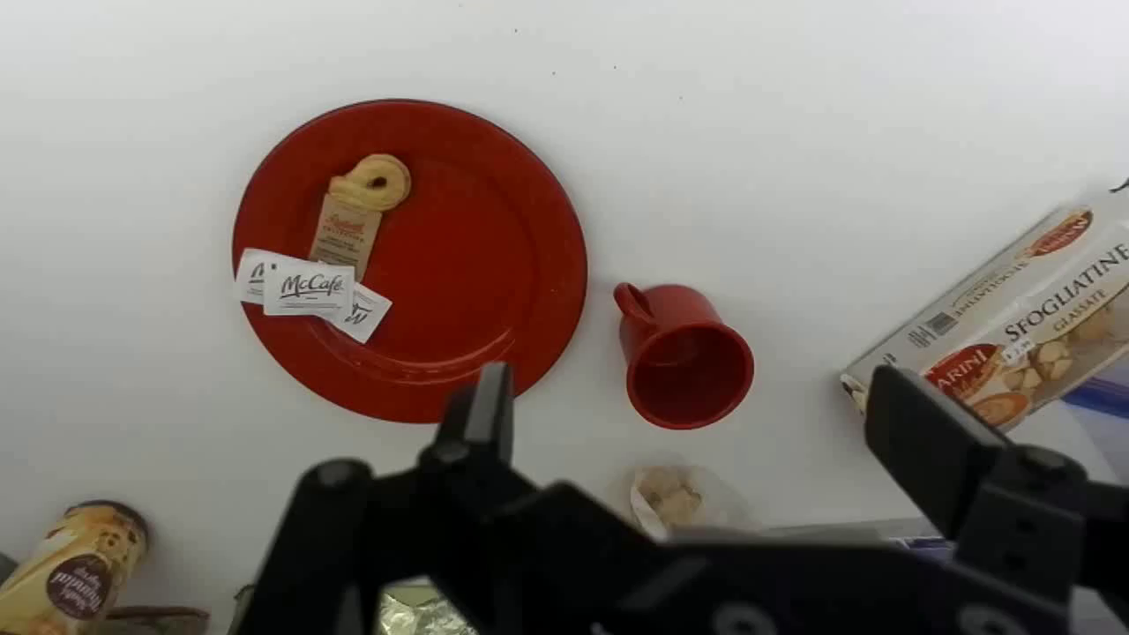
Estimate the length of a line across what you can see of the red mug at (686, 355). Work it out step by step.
Physical size ~ 11.0 cm
Endpoints: (677, 285), (697, 427)
Size in the image = sqrt((697 - 677)**2 + (427 - 285)**2) = 143 px
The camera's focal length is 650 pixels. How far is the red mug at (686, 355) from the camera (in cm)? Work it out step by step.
Distance from the camera = focal length * physical size / size in the image = 650 * 11.0 / 143 = 50.0 cm
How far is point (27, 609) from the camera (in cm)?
47.0
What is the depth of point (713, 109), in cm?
45.9
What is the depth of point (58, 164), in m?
0.446
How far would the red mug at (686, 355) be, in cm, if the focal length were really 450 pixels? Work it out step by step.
Distance from the camera = focal length * physical size / size in the image = 450 * 11.0 / 143 = 34.6 cm
